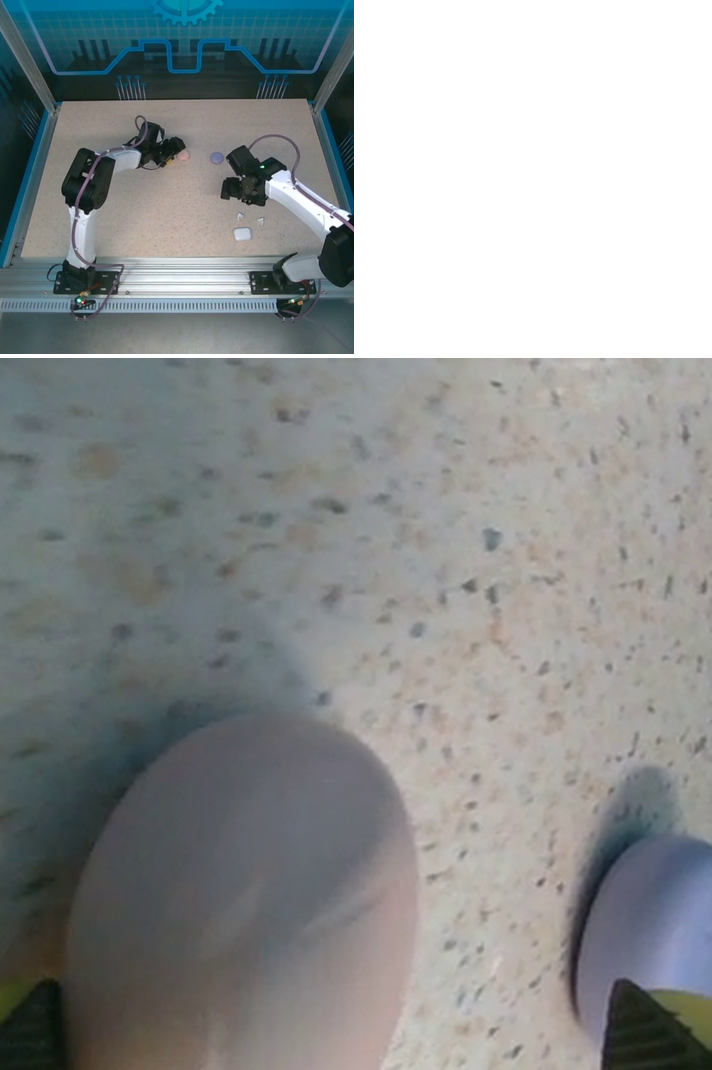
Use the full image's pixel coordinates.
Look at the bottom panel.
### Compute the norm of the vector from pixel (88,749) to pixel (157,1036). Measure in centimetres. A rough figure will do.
3 centimetres

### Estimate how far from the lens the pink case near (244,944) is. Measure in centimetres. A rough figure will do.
9 centimetres

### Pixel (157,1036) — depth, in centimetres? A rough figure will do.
8 centimetres

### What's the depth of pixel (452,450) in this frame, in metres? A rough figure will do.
0.14 metres

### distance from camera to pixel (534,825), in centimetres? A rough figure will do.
18 centimetres

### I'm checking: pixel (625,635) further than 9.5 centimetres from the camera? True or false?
true

